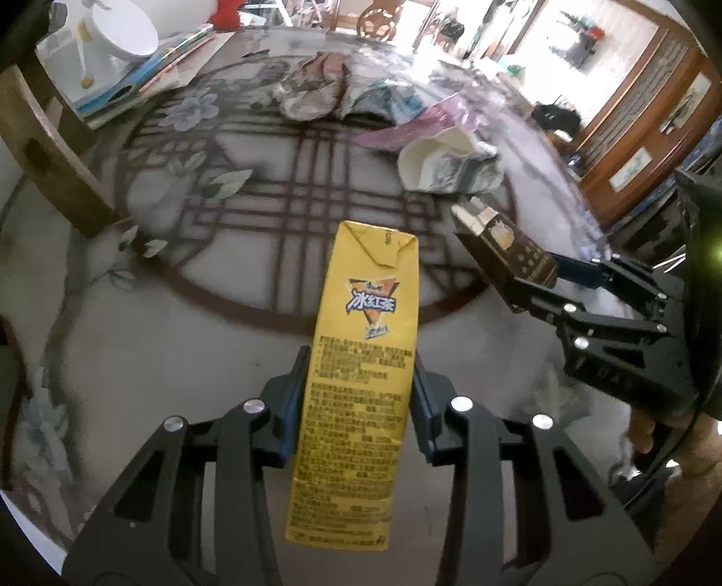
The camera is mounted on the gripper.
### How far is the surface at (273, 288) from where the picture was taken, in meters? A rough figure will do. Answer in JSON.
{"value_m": 0.16}

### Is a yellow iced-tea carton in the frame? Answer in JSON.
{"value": true}

